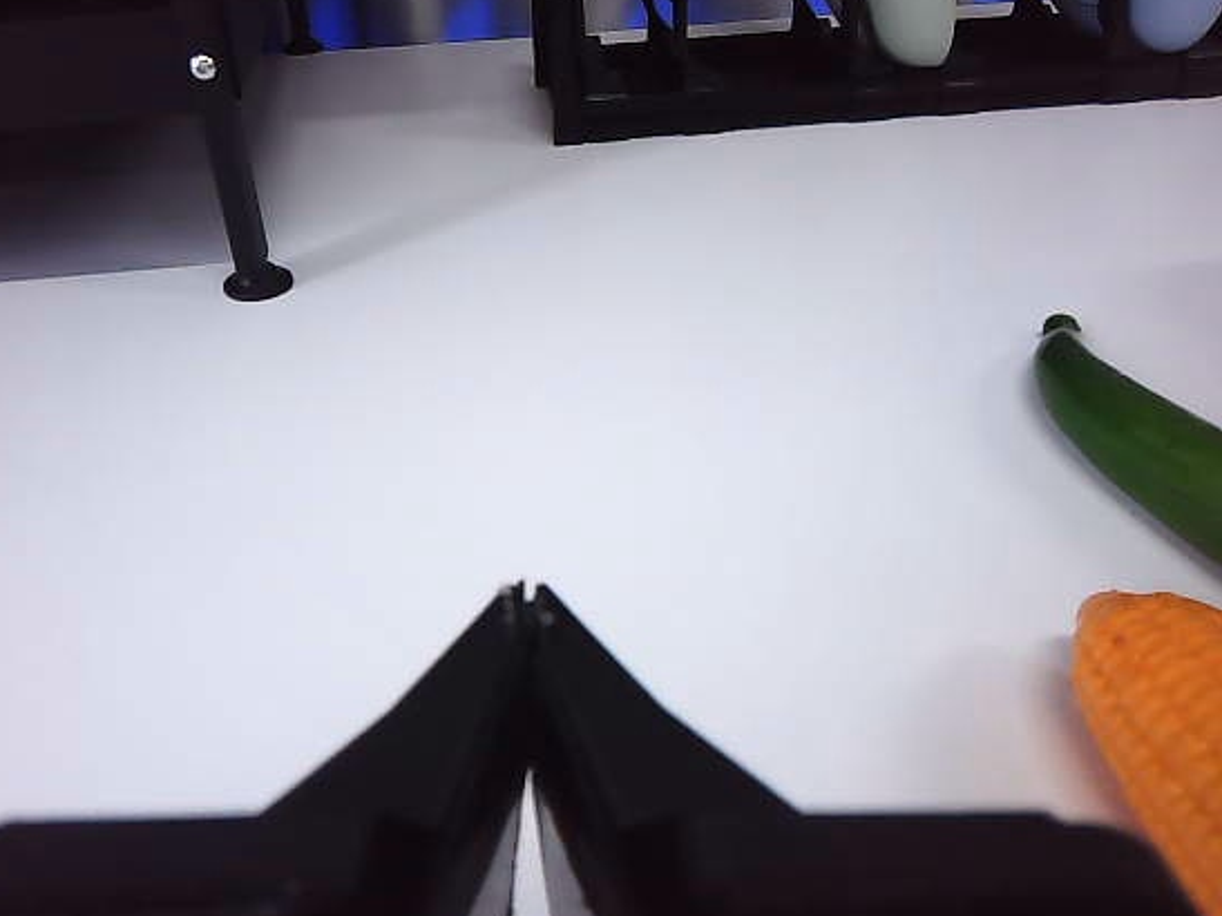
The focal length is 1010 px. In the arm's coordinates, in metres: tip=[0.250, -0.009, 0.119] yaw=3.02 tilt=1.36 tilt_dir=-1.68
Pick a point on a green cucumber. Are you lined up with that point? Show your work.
Green cucumber: pixel (1162, 452)
Going straight down, the gripper lands: below the picture
Gap right in the picture ≈ 0.171 m
Gap up in the picture ≈ 0.133 m
Picture right, in the arm's axes = (cos(yaw), sin(yaw)) = (cos(3.02), sin(3.02)) = (-0.993, 0.121)
Picture up, in the arm's axes = (-sin(yaw), cos(yaw)) = (-0.121, -0.993)
Move = gap right × picture right + gap up × picture up = 0.171 × (-0.993, 0.121) + 0.133 × (-0.121, -0.993) = (-0.186, -0.111) m
Target = tip + move = (0.250, -0.009) + (-0.186, -0.111) = (0.064, -0.120) m
Distance to move = √((-0.186)² + (-0.111)²) = 0.217 m
Lined up (within 0.02 m)? 0.217 ≥ 0.02, so no
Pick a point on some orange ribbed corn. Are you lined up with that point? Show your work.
Orange ribbed corn: pixel (1147, 671)
Going straight down, the gripper lands: below the picture
Gap right in the picture ≈ 0.121 m
Gap up in the picture ≈ 0.046 m
Picture right, in the arm's axes = (cos(yaw), sin(yaw)) = (cos(3.02), sin(3.02)) = (-0.993, 0.121)
Picture up, in the arm's axes = (-sin(yaw), cos(yaw)) = (-0.121, -0.993)
Move = gap right × picture right + gap up × picture up = 0.121 × (-0.993, 0.121) + 0.046 × (-0.121, -0.993) = (-0.126, -0.031) m
Target = tip + move = (0.250, -0.009) + (-0.126, -0.031) = (0.124, -0.040) m
Distance to move = √((-0.126)² + (-0.031)²) = 0.130 m
Lined up (within 0.02 m)? 0.130 ≥ 0.02, so no
